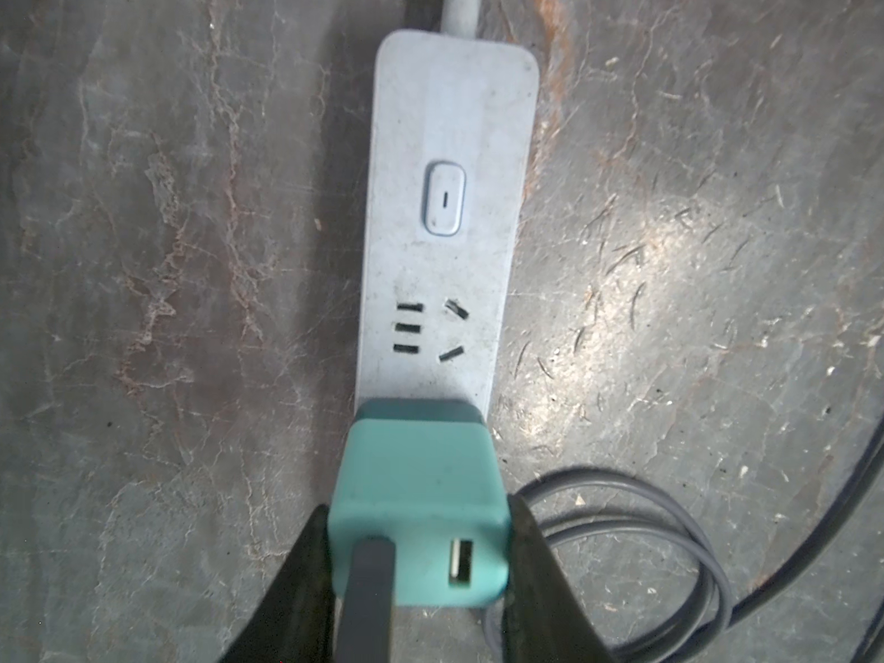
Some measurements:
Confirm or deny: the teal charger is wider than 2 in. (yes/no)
No

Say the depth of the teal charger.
Approx. 3.2 in

